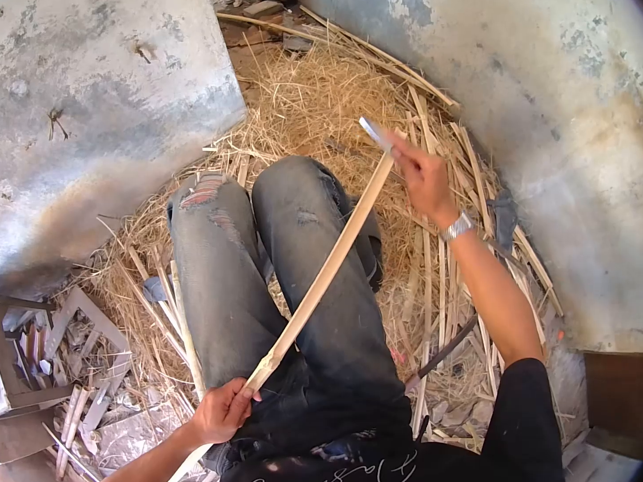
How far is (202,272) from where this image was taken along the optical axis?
309 mm

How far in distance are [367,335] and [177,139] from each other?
2.420 ft

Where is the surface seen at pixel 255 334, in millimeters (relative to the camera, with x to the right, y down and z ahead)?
(-89, 130, 357)

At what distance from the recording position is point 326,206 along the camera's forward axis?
1.232ft

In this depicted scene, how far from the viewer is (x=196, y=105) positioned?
0.642m

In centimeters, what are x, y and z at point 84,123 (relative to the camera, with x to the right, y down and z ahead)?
(-54.1, -27.9, 41.3)

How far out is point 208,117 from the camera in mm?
708

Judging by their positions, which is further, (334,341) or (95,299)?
(95,299)

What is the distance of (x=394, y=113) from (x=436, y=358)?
820 millimetres

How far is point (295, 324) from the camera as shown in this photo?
1.158ft

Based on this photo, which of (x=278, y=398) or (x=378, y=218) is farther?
(x=378, y=218)

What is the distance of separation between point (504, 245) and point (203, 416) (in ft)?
3.089

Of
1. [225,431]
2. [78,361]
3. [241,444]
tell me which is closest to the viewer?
[225,431]

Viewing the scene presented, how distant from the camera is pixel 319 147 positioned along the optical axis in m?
0.877

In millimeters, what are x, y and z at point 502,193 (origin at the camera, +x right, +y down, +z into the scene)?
(673, -168, 840)

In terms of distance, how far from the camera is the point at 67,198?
0.532 meters

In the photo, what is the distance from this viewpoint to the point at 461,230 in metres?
0.371

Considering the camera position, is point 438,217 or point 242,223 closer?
point 242,223

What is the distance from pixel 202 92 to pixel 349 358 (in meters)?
0.717

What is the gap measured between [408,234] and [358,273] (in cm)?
49.6

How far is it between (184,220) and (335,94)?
77.7 cm

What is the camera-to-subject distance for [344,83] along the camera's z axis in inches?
33.73

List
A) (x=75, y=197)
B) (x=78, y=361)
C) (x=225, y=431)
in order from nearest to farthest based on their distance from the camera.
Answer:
(x=225, y=431) < (x=75, y=197) < (x=78, y=361)
